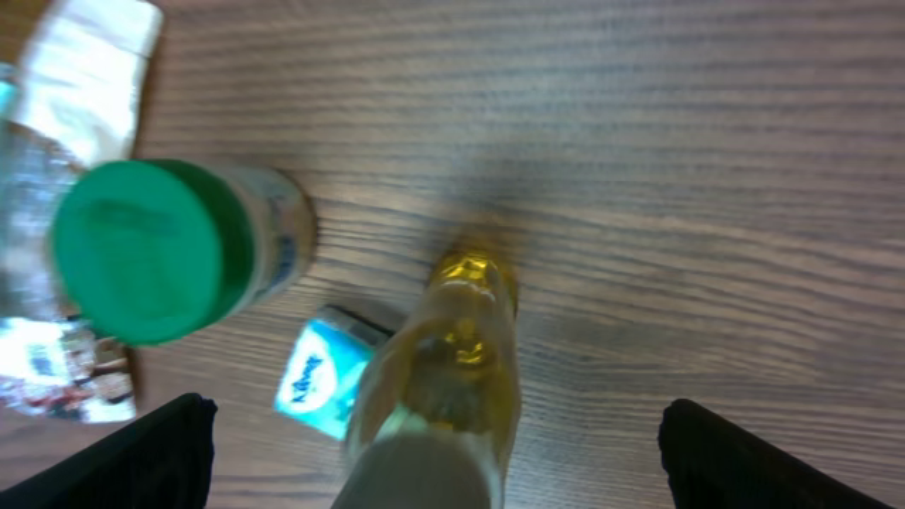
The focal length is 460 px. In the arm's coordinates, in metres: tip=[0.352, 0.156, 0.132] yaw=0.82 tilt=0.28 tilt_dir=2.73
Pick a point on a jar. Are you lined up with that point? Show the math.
Jar: at (184, 238)
Where the gripper would land: (447, 420)
Gap right in the picture ≈ -0.097 m
Gap up in the picture ≈ 0.029 m
Picture right, in the arm's axes = (cos(yaw), sin(yaw)) = (cos(0.82), sin(0.82)) = (0.682, 0.731)
Picture up, in the arm's axes = (-sin(yaw), cos(yaw)) = (-0.731, 0.682)
Move = gap right * picture right + gap up * picture up = -0.097 * (0.682, 0.731) + 0.029 * (-0.731, 0.682) = (-0.087, -0.051) m
New position = tip + move = (0.352, 0.156) + (-0.087, -0.051) = (0.265, 0.105) m
Length of the move = sqrt((-0.087)^2 + (-0.051)^2) = 0.101 m
Lined up (within 0.02 m)? 0.101 >= 0.02, so no
